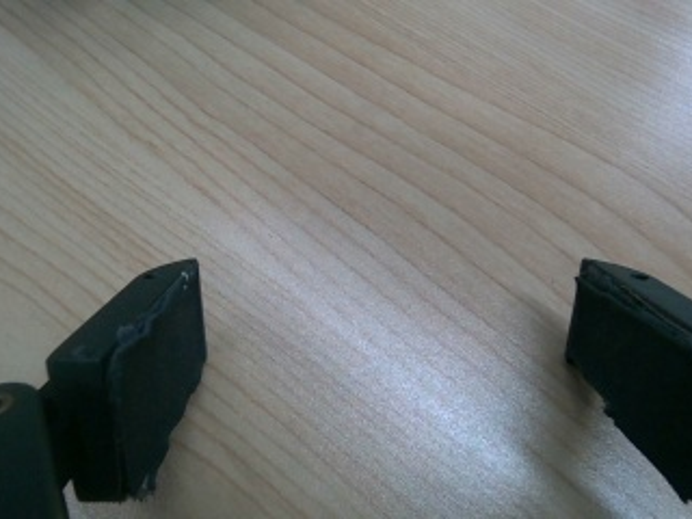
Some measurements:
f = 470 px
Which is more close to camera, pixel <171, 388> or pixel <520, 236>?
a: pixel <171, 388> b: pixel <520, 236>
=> a
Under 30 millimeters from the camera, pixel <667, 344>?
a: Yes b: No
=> b
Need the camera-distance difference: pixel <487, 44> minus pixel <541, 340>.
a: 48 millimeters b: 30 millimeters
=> a
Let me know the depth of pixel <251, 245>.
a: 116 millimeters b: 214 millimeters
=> a
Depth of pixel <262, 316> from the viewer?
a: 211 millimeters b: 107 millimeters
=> b
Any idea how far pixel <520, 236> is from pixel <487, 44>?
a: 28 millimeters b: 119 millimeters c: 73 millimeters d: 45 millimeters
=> c
